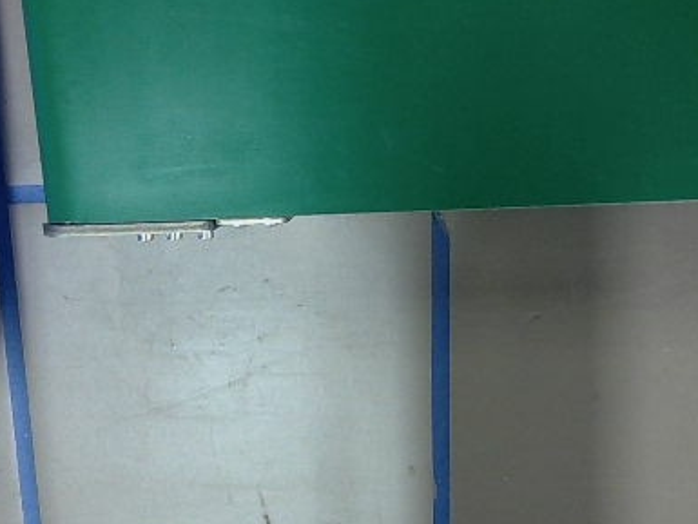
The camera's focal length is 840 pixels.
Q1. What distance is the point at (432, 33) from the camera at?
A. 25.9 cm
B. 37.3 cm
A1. B

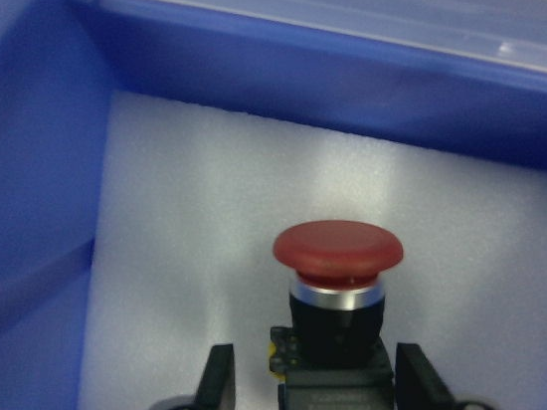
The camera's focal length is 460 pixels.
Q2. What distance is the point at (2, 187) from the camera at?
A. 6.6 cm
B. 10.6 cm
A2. B

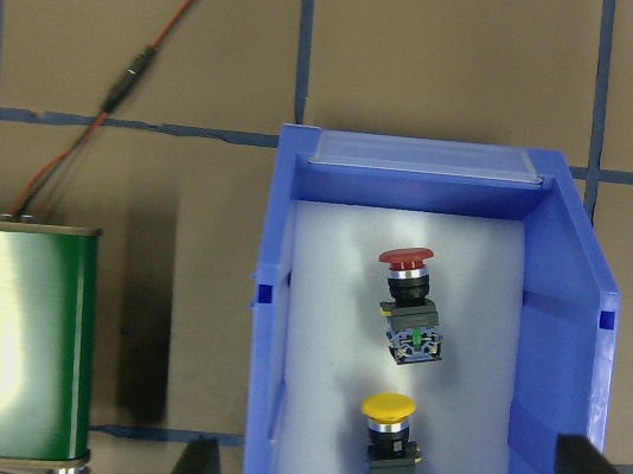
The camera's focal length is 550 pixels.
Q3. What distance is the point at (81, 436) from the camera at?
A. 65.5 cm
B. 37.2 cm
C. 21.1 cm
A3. B

